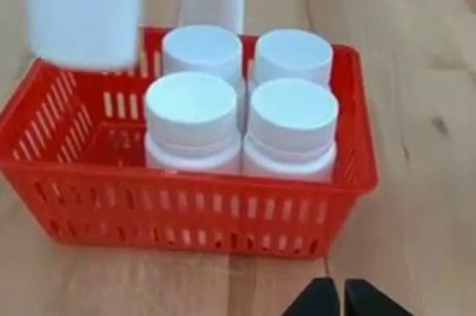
width (the pill bottle at (289, 153)): 3.3 cm
line length the pill bottle at (289, 153) to the red basket at (64, 139): 12.2 cm
the red basket or the pill bottle at (289, 153) farther away: The red basket
